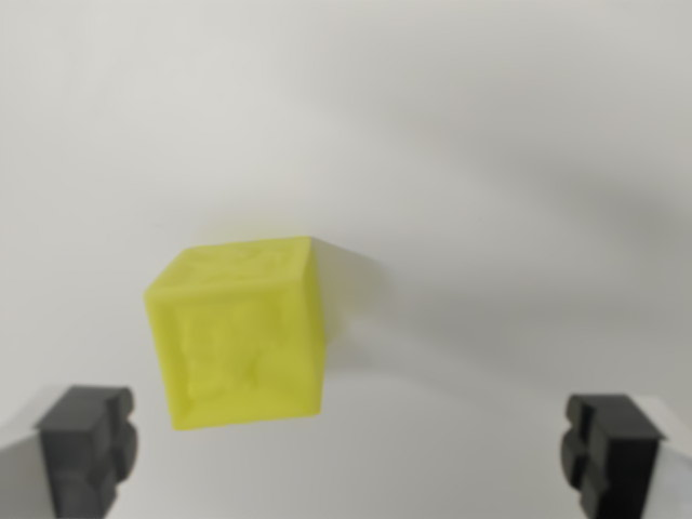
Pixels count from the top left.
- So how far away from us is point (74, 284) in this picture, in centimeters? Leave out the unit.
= 23.7
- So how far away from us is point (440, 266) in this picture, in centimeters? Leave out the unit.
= 23.8
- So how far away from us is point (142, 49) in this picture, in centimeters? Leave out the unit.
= 21.2
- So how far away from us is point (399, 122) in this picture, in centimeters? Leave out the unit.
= 22.1
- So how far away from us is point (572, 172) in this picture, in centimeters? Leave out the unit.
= 22.8
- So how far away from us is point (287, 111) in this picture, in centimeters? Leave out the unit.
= 21.9
